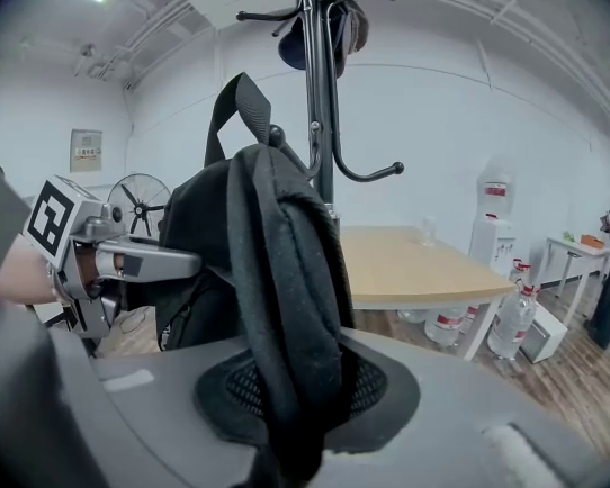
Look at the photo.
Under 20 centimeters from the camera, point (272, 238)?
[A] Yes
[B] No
[A]
